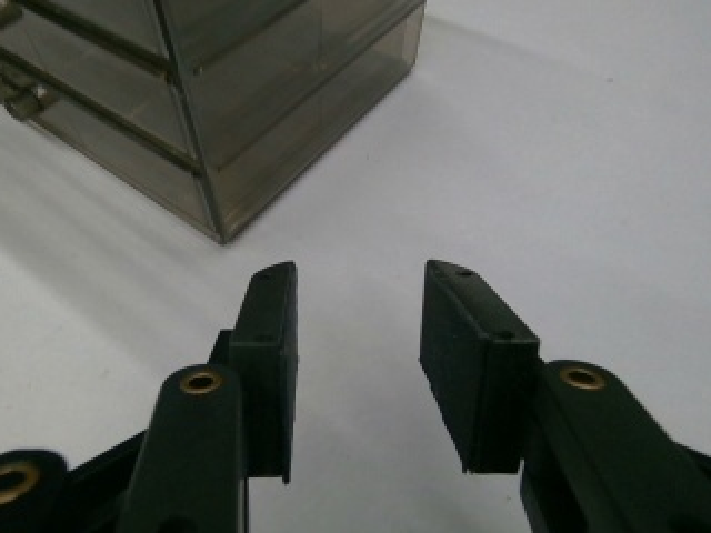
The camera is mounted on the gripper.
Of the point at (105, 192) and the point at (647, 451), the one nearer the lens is the point at (647, 451).
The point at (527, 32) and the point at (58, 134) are 23 centimeters apart.
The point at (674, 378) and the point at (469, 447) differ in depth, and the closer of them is the point at (469, 447).
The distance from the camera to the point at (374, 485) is 13 centimeters.
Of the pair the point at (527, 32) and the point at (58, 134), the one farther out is the point at (527, 32).
